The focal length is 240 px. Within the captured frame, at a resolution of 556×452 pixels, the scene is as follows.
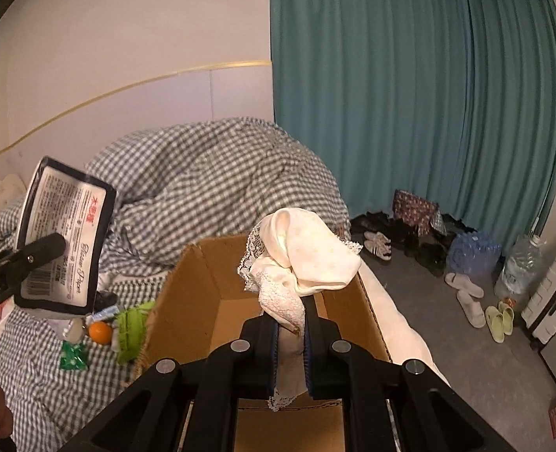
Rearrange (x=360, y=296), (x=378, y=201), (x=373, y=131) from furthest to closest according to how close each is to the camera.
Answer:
(x=378, y=201) > (x=373, y=131) > (x=360, y=296)

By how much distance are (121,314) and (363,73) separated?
1629 millimetres

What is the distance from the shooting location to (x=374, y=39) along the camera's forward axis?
43.10 inches

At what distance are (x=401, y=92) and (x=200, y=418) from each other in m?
1.796

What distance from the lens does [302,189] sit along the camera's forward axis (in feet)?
1.883

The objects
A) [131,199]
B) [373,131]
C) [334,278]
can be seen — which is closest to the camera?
[334,278]

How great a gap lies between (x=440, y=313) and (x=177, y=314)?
50.18 inches

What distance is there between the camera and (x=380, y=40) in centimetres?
110.0

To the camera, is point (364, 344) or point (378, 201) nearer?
point (364, 344)

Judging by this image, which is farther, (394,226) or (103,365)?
(394,226)

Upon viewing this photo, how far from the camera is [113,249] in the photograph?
545 millimetres

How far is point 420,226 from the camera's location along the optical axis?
159.5 cm

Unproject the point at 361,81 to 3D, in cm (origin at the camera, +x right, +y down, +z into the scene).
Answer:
(50.0, -90.3, 124.9)

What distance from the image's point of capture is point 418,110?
1380 millimetres

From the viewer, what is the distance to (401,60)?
117.8 centimetres

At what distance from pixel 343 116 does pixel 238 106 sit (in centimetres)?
64.0

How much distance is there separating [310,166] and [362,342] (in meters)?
0.517

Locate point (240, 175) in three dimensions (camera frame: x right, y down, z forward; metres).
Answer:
(-0.084, -0.112, 0.531)

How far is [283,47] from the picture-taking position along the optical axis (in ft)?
3.562

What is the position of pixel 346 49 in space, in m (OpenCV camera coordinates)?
(0.392, -1.064, 1.127)

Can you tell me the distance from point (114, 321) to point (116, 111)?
122.3cm

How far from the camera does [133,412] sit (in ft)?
0.144

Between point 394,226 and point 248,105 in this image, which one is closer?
point 248,105
